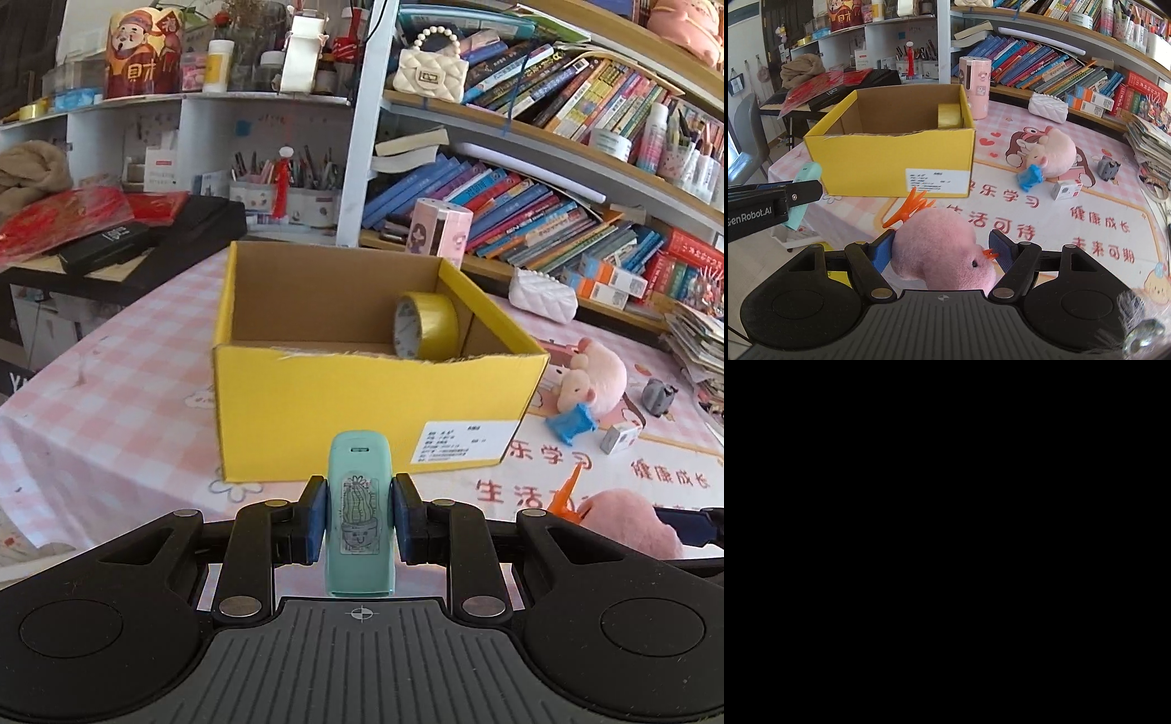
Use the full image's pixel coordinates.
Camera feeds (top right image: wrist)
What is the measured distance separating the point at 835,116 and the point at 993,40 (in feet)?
1.95

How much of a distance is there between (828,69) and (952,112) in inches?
41.24

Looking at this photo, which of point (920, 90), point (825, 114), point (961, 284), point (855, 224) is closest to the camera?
point (961, 284)

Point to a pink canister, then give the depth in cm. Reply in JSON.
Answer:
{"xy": [976, 86], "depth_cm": 46.1}

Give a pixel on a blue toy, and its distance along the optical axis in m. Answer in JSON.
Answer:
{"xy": [1031, 177], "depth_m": 0.309}

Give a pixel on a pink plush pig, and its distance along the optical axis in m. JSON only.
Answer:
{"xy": [1052, 155], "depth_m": 0.314}

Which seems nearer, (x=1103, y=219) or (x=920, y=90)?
(x=1103, y=219)

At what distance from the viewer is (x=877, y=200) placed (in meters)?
0.31

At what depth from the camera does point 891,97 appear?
408 millimetres

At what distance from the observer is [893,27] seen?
2.691ft

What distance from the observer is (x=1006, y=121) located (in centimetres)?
52.6

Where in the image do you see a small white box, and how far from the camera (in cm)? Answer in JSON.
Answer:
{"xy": [1065, 190], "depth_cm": 29.7}

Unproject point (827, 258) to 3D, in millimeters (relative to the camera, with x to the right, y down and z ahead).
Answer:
(-53, 34, 79)

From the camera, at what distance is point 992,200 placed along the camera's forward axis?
312mm

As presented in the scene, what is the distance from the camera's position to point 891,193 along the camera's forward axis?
1.013 ft

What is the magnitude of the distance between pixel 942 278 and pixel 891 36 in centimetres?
112.7

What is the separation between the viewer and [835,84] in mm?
687

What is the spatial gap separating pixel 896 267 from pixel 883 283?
0.06 m

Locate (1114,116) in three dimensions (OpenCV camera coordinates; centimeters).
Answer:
(61.3, -24.0, 51.8)

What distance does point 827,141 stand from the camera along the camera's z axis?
0.798 ft

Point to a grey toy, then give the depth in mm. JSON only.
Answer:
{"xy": [1108, 167], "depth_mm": 326}

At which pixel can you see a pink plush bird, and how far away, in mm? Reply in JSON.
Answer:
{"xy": [941, 249], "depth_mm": 108}

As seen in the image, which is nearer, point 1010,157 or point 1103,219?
point 1103,219
